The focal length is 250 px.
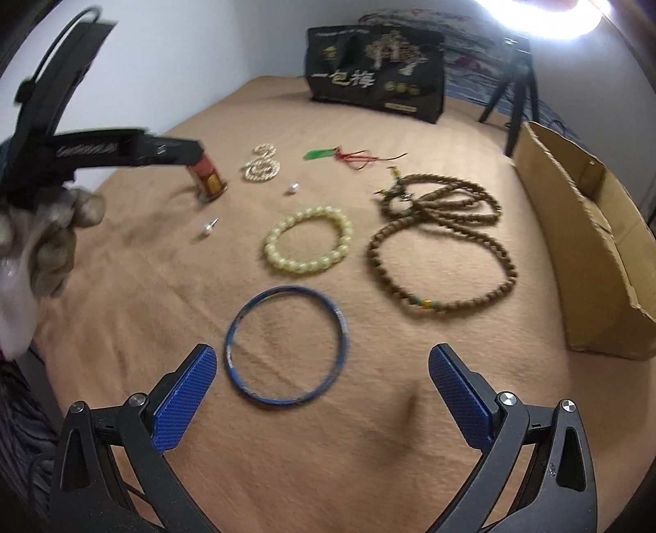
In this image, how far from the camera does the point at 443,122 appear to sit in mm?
305

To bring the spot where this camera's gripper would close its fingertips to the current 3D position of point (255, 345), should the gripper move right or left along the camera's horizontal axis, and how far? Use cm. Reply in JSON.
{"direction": "left", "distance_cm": 3.9}

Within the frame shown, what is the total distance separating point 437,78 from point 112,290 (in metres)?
0.461

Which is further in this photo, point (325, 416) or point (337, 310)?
point (337, 310)

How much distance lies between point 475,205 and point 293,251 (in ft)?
0.525

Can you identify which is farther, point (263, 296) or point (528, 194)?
point (528, 194)

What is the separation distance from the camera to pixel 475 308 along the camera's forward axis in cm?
13.2

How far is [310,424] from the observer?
10.7cm

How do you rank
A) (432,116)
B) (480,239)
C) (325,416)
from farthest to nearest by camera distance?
(432,116)
(480,239)
(325,416)

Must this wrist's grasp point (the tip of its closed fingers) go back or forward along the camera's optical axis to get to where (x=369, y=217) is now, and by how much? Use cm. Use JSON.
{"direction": "forward", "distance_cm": 5.4}

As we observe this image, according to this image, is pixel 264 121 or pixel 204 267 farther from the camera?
pixel 264 121

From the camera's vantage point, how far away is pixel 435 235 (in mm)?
167

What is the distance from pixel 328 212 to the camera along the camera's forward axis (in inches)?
7.23

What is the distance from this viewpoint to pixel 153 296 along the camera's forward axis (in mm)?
160

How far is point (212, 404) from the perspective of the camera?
11.4 centimetres

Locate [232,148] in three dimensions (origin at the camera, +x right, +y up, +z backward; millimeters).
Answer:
(-116, 159, -281)

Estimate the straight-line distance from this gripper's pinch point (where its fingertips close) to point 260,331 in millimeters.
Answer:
38

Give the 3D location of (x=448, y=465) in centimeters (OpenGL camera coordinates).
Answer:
(6.2, -9.5, -8.5)

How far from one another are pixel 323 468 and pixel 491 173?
0.990ft

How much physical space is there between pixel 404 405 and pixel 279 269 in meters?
0.111

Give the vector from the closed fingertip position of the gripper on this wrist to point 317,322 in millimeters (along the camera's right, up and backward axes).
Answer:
(-4, 9, -9)

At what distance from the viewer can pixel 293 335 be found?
135mm

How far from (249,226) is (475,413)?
18.7cm

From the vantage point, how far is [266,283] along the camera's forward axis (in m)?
0.158

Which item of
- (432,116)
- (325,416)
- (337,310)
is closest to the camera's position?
(325,416)

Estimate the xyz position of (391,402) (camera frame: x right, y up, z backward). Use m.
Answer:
(0.034, -0.064, -0.109)

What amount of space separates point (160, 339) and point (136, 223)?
0.156 m
